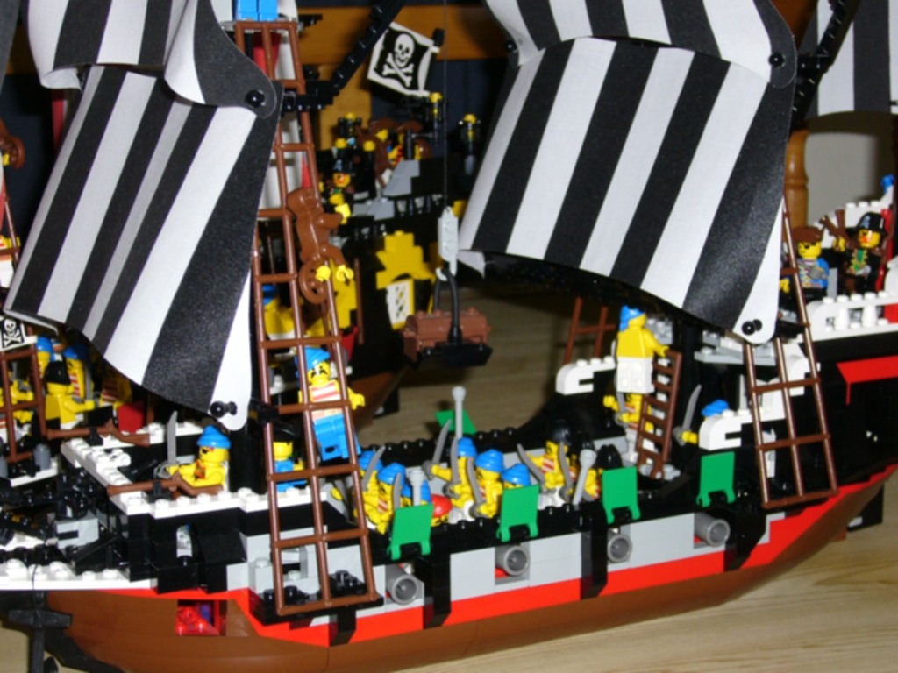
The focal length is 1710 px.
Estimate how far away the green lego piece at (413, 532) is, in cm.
65.5
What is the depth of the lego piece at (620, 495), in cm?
69.7
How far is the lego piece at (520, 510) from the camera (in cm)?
67.7
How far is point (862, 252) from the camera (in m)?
0.781
